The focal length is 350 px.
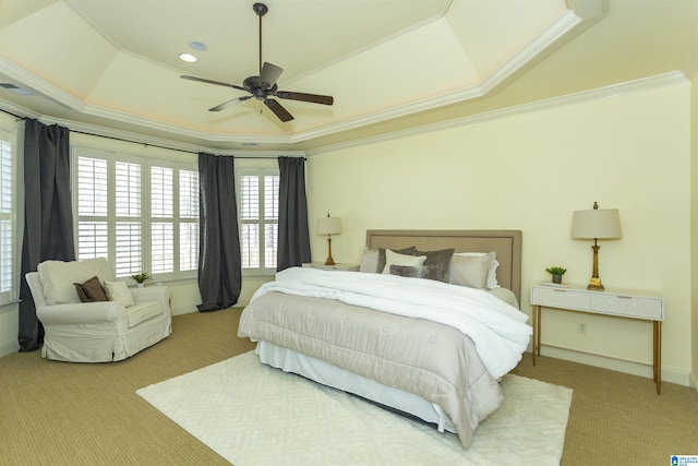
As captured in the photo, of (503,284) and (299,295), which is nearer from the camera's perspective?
(299,295)

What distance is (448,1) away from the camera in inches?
120

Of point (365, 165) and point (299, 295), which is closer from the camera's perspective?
point (299, 295)

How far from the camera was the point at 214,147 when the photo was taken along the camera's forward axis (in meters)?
5.88

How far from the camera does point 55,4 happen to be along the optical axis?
9.62 ft

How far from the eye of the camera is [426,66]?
3746mm

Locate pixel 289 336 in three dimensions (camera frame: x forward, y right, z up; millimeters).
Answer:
(3045, -524, -914)

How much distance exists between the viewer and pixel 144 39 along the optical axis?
3.56 m

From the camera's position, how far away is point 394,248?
4953mm

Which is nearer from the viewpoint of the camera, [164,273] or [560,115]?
[560,115]

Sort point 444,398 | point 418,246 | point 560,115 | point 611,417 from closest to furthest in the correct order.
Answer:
point 444,398, point 611,417, point 560,115, point 418,246

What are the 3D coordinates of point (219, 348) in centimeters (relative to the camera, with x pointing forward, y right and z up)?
(396, -148, -133)

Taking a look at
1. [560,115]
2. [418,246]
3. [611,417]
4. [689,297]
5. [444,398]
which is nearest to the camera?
[444,398]

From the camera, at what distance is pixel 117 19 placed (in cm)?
322

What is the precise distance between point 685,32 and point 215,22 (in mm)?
3807

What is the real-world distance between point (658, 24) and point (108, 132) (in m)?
5.90

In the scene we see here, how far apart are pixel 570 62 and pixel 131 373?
4830 millimetres

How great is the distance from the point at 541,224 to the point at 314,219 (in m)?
3.60

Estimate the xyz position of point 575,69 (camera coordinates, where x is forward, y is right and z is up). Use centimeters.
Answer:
(304, 200, 144)

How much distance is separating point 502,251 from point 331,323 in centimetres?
232

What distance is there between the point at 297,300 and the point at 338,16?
105 inches

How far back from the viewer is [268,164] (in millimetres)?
6145

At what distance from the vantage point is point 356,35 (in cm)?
355
